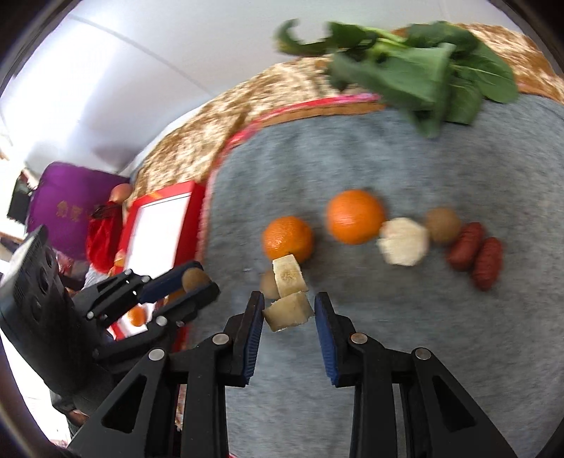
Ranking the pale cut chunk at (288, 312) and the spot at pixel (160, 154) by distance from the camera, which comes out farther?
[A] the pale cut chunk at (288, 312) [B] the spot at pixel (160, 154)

B

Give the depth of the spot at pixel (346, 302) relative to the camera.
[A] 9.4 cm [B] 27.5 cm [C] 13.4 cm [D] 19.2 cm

C

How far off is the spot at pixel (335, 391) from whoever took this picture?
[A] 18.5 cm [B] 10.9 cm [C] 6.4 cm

B

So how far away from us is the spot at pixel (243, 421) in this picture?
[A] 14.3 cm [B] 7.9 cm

A

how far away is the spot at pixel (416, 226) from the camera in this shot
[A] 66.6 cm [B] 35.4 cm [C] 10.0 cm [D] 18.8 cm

C

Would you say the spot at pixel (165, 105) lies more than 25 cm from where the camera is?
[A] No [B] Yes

B

